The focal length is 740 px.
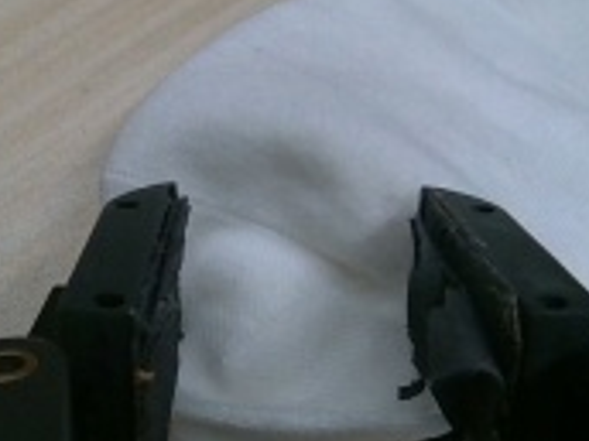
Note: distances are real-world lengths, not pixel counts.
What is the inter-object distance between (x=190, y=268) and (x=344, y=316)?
0.070 ft

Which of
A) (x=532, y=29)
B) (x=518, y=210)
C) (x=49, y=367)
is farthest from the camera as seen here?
(x=532, y=29)

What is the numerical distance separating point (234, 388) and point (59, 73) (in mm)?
67

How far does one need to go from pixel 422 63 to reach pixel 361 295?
4.9 cm

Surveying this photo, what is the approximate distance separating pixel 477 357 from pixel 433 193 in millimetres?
28

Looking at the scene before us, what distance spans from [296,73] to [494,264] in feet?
0.161

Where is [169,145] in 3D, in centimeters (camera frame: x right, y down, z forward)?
(-1.8, -1.1, 10.3)

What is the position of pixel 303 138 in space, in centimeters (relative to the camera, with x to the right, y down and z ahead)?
(0.1, -1.1, 10.3)

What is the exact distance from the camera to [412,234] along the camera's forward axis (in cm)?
10.2

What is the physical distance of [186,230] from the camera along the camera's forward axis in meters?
0.101

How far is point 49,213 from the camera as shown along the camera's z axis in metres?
0.114

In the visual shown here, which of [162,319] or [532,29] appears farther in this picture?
[532,29]

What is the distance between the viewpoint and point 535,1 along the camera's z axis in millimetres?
153

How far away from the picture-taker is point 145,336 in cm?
7.1

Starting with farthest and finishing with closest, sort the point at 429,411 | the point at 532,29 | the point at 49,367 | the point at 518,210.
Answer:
the point at 532,29, the point at 518,210, the point at 429,411, the point at 49,367

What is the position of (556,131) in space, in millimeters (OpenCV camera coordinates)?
(44, -15, 130)

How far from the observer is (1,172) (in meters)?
0.115

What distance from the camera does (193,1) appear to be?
0.466 feet

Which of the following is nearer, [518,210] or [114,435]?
[114,435]

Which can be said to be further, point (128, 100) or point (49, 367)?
point (128, 100)

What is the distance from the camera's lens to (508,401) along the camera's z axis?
0.240 ft

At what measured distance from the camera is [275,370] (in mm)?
93

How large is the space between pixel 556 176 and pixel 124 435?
0.277 feet
